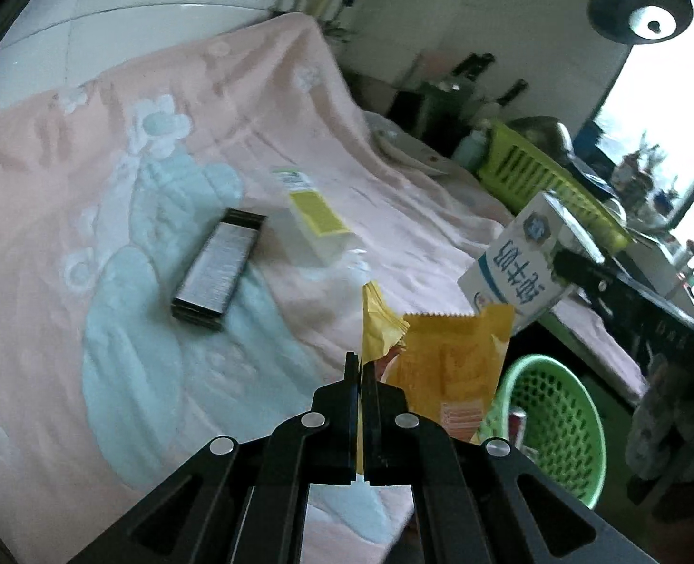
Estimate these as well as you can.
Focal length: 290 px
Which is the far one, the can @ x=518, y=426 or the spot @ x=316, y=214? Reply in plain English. Depth comparison of the can @ x=518, y=426 and the spot @ x=316, y=214: the farther is the can.
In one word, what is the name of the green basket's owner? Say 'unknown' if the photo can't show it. Unknown
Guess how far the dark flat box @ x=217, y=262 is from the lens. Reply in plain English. The z-distance from the camera to the dark flat box @ x=217, y=262 is 21.8 centimeters.
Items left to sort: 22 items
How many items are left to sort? 22 items are left
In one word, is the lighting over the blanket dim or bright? Dim
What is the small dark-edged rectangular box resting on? It is resting on the pink blanket with the light blue pattern.
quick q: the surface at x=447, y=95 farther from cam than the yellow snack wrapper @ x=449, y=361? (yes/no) Yes.
